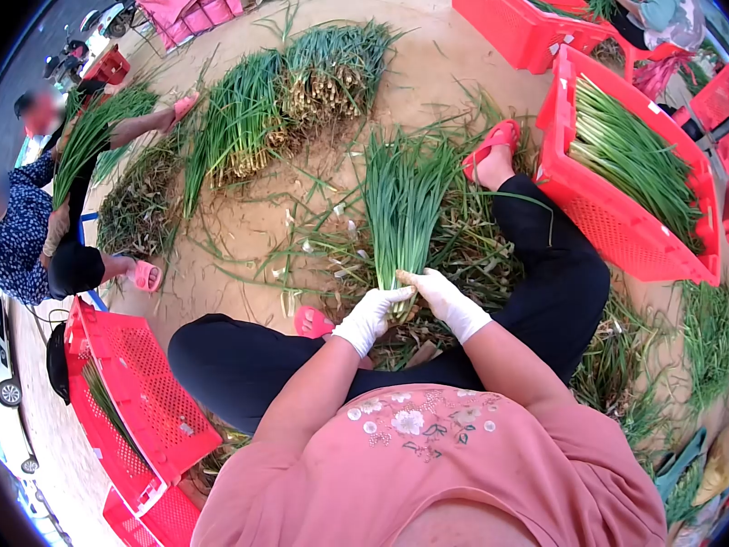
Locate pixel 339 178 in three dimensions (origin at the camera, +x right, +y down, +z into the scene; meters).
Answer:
(-0.071, -0.258, 0.736)

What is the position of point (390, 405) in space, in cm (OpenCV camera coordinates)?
(2.5, 13.3, 25.9)

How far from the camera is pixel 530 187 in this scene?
502 mm

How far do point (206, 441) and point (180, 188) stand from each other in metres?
0.838

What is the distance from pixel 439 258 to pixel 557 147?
0.363 metres

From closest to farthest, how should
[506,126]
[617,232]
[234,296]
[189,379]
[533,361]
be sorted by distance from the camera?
[533,361], [189,379], [617,232], [506,126], [234,296]

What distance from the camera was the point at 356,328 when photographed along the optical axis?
0.425 metres

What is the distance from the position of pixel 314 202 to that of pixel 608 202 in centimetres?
71.1

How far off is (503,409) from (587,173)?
1.376 feet

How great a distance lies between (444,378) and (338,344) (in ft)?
0.556

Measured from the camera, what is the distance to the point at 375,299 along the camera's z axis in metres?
0.457

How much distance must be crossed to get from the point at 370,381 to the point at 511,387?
20.7cm

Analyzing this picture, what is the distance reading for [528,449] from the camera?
0.167 m

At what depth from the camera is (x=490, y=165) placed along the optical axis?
2.025ft

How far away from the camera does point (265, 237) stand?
743 mm

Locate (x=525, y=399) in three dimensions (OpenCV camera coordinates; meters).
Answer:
(0.201, 0.161, 0.285)

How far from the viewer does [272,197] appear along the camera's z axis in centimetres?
75.3

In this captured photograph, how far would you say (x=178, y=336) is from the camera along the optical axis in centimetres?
38.5

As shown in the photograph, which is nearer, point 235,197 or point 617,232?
point 617,232

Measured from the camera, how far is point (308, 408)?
32.7cm

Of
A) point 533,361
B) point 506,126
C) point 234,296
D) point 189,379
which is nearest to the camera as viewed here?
point 533,361

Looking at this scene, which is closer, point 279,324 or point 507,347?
point 507,347
